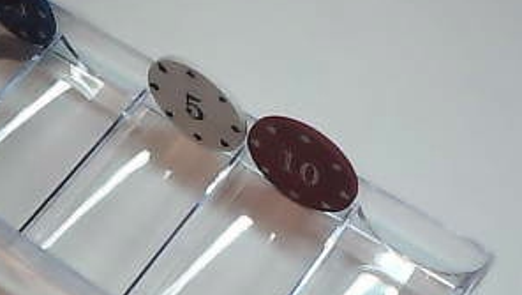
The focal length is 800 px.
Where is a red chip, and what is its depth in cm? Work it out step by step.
Pixel: (293, 154)
Endpoints: (259, 119), (346, 207)
Size in pixels = √((346 − 259)² + (207 − 119)²) = 124 px
Real size ≈ 3.8 cm
Depth = focal length × real size ÷ size in pixels = 800 × 3.8 ÷ 124 = 24.5 cm
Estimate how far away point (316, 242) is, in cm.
25.8
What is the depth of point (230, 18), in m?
0.301
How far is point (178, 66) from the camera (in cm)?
24.6
